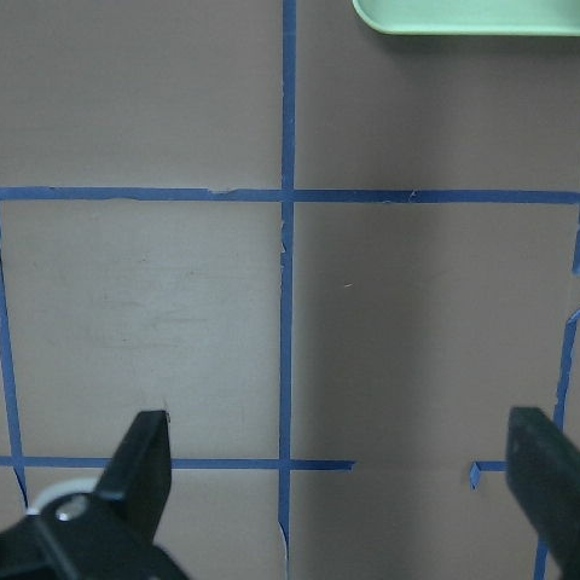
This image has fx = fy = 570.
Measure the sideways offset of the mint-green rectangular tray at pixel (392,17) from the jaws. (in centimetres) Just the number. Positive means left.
-5.2
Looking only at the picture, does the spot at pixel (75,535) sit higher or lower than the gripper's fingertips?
Lower
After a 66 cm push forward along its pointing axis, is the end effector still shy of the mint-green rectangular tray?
No
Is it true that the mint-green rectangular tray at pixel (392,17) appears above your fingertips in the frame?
Yes
